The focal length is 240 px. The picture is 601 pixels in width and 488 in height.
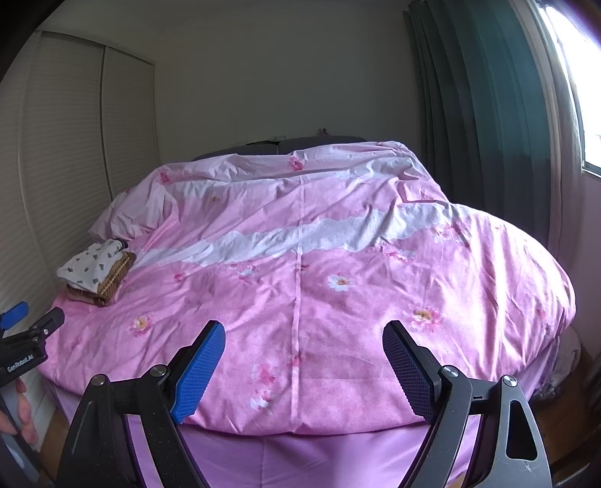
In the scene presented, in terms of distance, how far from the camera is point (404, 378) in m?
0.081

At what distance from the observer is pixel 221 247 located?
723mm

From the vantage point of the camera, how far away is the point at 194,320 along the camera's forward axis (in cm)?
42.8

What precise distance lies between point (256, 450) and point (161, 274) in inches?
21.41

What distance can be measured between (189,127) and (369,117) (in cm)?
199.5

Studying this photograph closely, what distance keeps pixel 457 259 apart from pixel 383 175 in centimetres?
52.0

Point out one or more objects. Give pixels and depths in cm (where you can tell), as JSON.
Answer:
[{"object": "wide bed", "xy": [262, 452], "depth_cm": 24.8}, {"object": "pillow", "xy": [129, 216], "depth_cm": 80.5}, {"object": "dark headboard", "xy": [319, 142]}, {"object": "bright window", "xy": [582, 90]}, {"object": "pink flowered quilt", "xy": [319, 269], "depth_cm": 57.5}]

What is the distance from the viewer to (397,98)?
211.8 centimetres

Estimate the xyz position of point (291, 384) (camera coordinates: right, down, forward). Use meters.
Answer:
(-0.014, 0.218, 0.320)

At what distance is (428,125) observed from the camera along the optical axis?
6.293ft

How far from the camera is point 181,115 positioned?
2.138 m

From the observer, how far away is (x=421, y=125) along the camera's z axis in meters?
2.128

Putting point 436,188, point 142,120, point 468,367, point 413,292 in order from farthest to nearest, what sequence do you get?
point 142,120
point 436,188
point 413,292
point 468,367

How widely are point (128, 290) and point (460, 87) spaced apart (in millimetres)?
2435

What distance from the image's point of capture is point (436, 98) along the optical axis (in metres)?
1.644

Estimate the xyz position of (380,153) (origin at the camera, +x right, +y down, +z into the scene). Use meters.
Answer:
(0.339, -0.390, 0.909)

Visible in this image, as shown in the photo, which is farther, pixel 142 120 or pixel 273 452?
pixel 142 120

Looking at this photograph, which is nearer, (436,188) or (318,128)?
(436,188)
